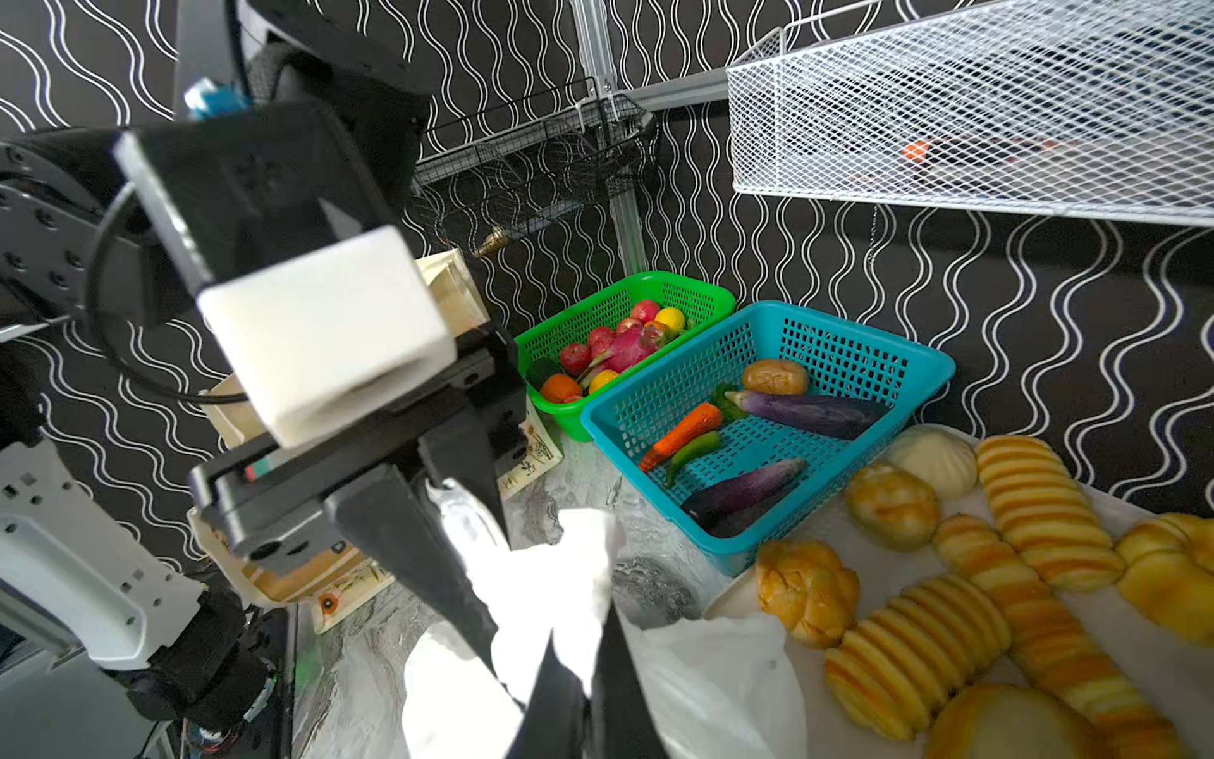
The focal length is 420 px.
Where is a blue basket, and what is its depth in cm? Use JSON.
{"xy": [862, 362], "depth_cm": 53.4}
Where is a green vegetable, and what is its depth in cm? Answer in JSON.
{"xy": [705, 444], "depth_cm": 56.4}
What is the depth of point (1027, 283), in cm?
38.6
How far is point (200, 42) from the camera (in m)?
0.13
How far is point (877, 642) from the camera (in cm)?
33.0
